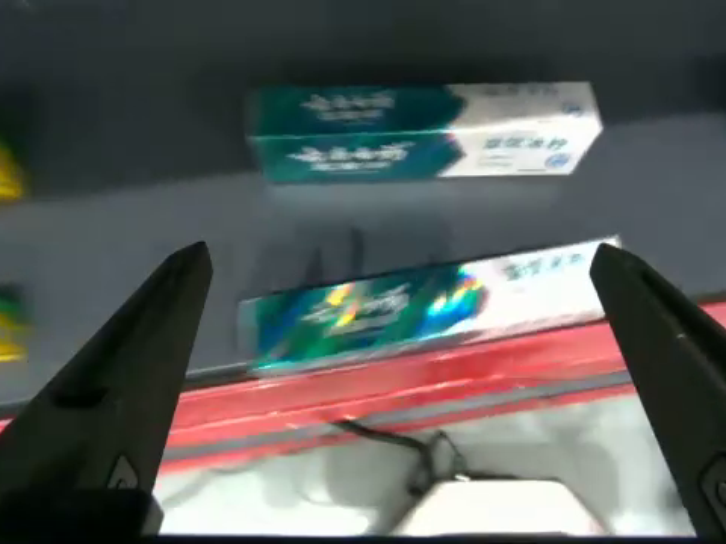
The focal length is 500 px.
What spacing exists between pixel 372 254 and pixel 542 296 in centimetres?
10.8

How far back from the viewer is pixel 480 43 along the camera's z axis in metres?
0.380

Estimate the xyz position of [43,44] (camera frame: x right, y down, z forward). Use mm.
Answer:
(-232, -166, 363)

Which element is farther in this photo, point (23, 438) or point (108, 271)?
point (108, 271)

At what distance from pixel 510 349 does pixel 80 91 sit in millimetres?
344

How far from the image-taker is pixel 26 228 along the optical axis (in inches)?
12.48

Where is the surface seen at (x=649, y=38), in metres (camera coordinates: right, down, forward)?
(0.228, -0.185, 0.391)

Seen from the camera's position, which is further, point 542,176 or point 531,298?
point 542,176

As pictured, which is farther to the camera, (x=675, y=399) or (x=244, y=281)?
(x=244, y=281)

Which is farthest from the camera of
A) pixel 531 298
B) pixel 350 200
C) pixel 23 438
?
pixel 350 200

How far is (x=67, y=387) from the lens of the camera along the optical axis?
0.084m

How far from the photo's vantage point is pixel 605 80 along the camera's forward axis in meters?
0.376

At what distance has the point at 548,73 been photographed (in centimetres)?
37.5

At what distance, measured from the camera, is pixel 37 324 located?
0.978 feet

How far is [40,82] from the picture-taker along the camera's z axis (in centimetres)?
35.3

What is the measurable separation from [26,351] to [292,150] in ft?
0.650

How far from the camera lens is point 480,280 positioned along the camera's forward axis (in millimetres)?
273

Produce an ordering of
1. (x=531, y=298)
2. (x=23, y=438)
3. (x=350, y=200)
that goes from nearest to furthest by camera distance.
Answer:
(x=23, y=438), (x=531, y=298), (x=350, y=200)

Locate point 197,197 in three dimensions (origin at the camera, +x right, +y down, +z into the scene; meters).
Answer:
(-0.109, -0.049, 0.330)

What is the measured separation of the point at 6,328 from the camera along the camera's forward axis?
28.6 cm

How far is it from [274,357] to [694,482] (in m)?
0.200

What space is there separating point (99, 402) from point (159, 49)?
1.165 ft

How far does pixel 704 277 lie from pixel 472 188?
0.166 meters
